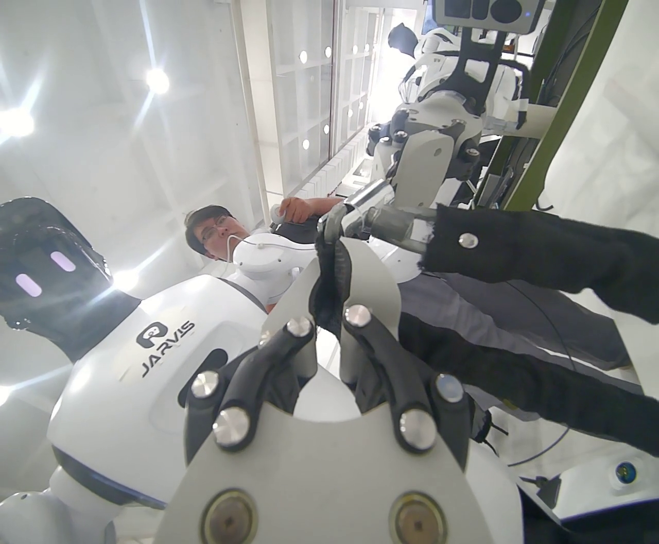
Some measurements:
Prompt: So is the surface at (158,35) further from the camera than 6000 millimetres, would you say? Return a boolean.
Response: False

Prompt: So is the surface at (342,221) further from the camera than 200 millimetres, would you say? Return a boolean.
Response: False

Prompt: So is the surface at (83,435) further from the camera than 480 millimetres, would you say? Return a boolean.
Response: False

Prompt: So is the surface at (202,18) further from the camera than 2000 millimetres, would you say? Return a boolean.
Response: True

